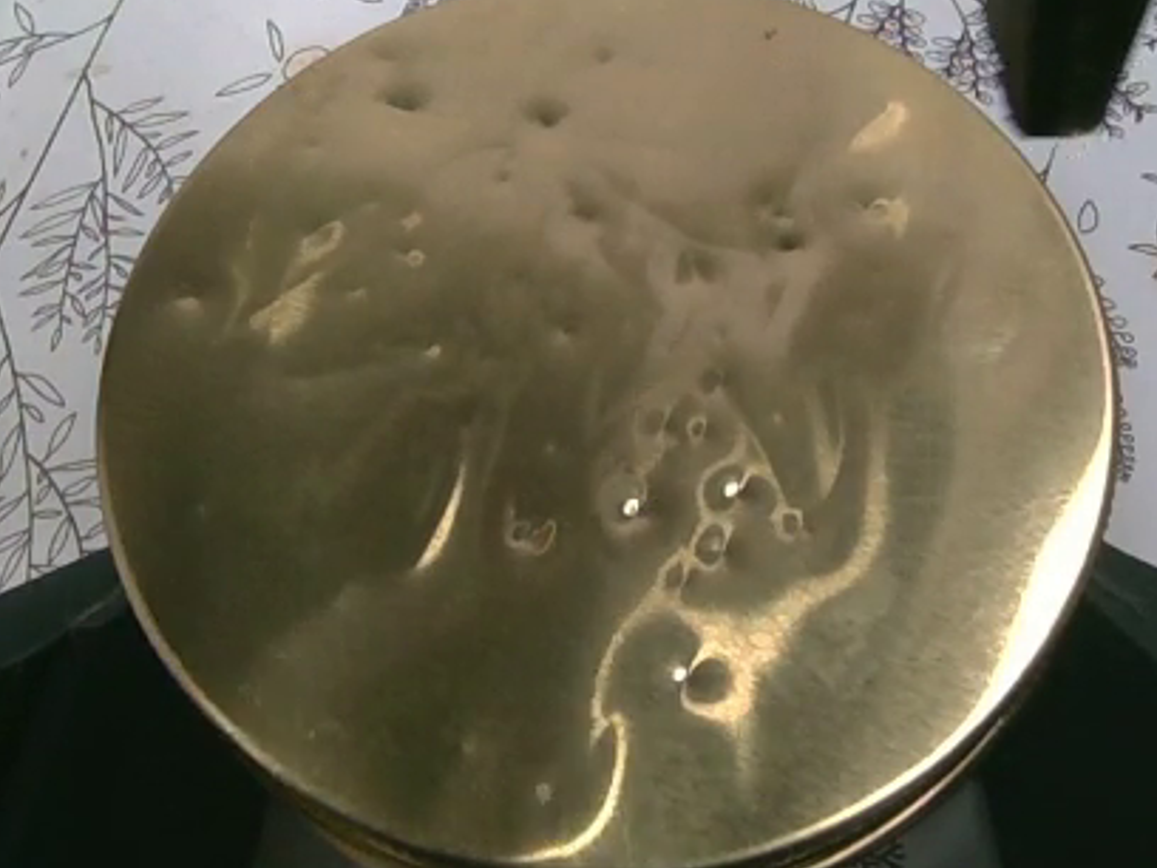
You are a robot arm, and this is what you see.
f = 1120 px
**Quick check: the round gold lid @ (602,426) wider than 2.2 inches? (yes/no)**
yes

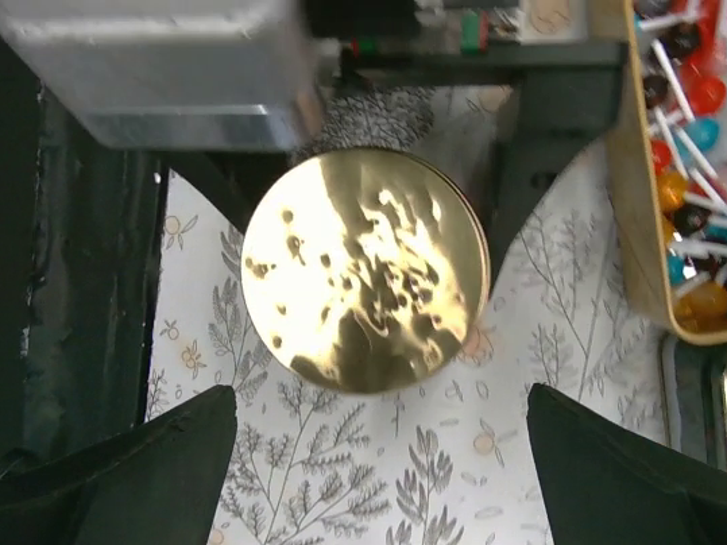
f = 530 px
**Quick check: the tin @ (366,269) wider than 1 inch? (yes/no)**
yes

